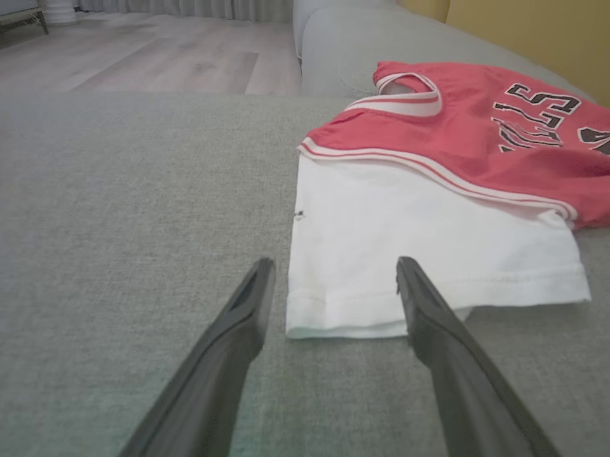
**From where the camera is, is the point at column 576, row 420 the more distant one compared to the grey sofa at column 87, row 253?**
No

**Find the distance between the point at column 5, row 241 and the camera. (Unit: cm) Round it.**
15 cm

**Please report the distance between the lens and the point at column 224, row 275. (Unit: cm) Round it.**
13 cm

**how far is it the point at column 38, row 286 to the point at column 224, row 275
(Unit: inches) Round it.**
3 in

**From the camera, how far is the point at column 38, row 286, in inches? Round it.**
5 in

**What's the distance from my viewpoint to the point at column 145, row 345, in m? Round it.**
0.11 m

